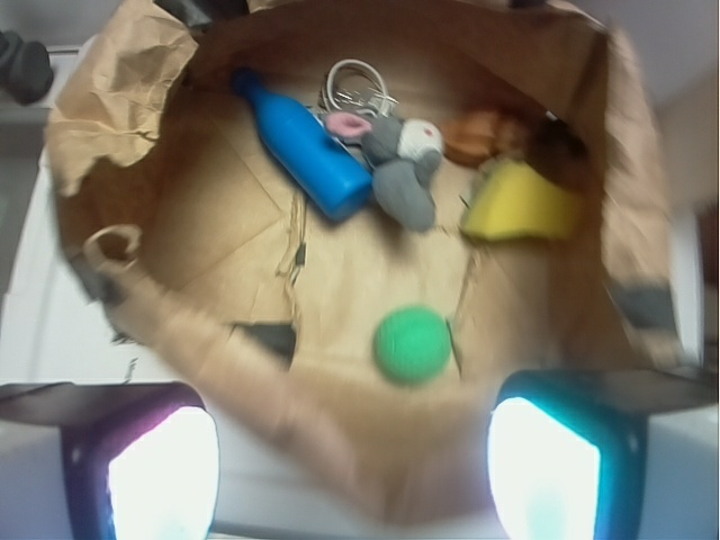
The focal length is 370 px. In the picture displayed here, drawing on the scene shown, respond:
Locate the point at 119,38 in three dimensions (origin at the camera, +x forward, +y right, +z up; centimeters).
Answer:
(13.3, -8.6, 9.1)

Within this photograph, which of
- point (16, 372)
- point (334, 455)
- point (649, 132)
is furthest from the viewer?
point (16, 372)

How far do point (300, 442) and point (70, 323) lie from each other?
189 millimetres

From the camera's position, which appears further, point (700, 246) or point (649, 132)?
point (700, 246)

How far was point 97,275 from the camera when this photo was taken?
0.096 metres

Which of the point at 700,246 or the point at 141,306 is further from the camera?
the point at 700,246

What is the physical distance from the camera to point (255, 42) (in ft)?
0.735

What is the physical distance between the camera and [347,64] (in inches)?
9.16

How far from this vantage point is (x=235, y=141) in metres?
0.236

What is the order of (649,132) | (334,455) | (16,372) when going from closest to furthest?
(334,455), (649,132), (16,372)

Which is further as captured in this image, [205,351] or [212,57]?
[212,57]

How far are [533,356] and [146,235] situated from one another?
24.7 centimetres

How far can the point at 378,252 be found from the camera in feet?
0.768

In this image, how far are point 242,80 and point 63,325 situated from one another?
0.619 feet

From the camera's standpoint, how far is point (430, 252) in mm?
237

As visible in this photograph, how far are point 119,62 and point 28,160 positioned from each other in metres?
0.167

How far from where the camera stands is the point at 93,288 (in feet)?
0.327

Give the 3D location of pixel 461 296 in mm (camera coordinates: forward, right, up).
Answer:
(232, 75, -13)

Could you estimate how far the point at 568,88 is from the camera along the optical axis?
17.8cm

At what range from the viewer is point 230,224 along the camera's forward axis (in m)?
0.225

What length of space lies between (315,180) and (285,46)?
0.095 meters

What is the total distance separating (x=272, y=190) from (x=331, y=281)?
0.224ft

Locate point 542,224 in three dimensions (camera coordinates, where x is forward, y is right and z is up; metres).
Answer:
(0.215, 0.118, 0.030)
